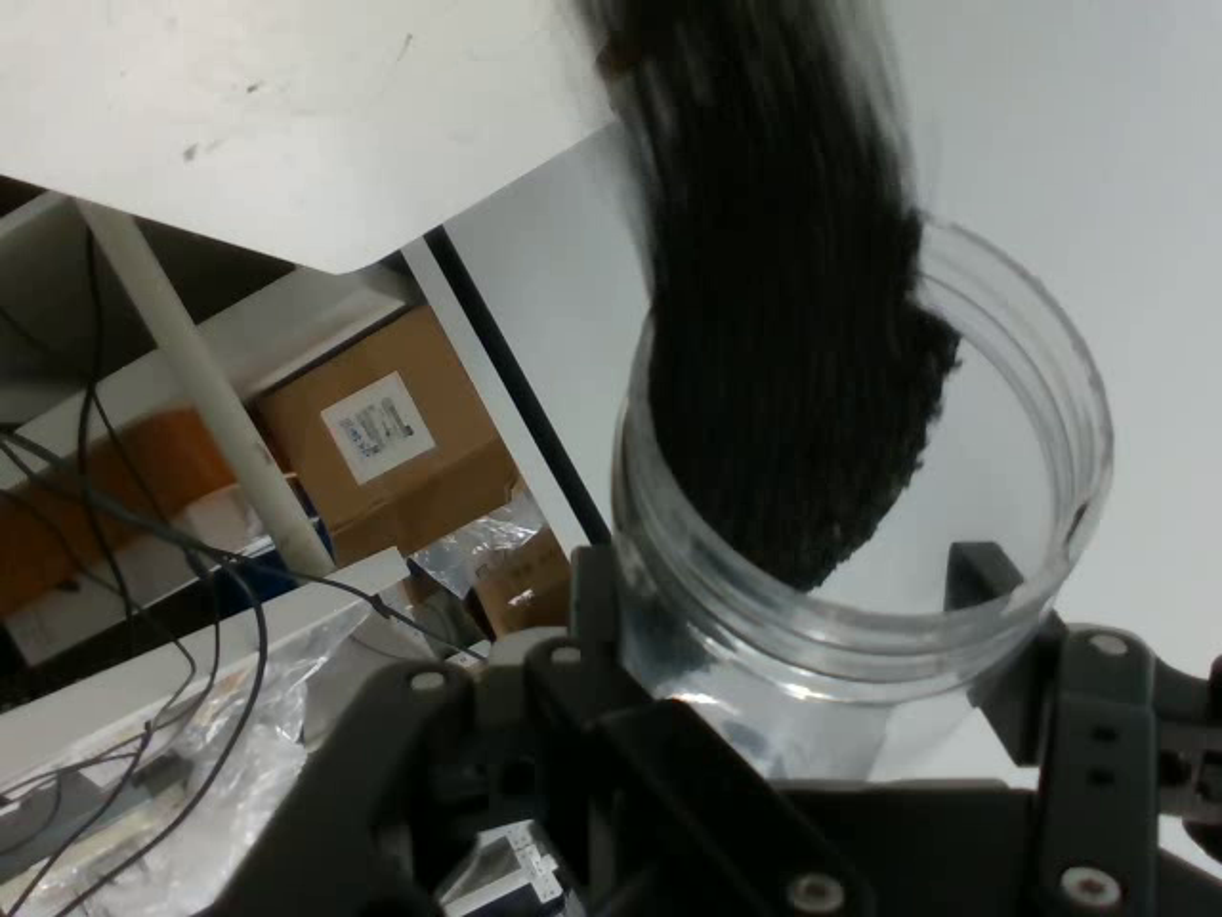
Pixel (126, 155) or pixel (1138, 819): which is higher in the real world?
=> pixel (1138, 819)
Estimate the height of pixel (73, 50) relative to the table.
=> 0.0 cm
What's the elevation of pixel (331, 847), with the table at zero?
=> 23.8 cm
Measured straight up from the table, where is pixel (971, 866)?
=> 27.0 cm
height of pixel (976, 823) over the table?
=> 26.9 cm
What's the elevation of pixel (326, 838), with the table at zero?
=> 23.7 cm
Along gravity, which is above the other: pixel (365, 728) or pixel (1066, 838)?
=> pixel (1066, 838)
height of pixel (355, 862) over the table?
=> 24.0 cm
